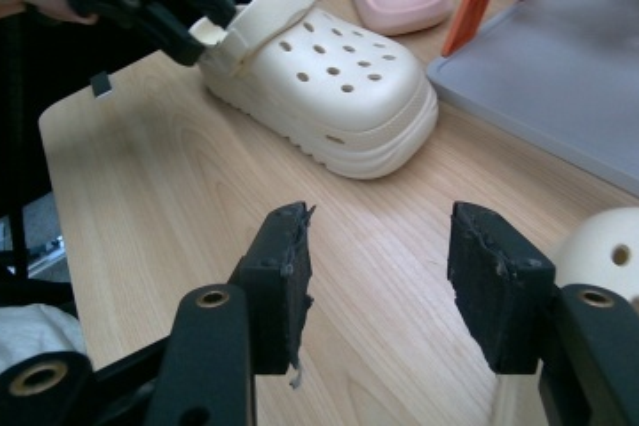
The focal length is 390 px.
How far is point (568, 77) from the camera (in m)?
0.295
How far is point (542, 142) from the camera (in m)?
0.266
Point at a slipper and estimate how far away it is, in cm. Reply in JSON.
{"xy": [320, 77], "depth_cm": 25.5}
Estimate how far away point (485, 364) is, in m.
0.196
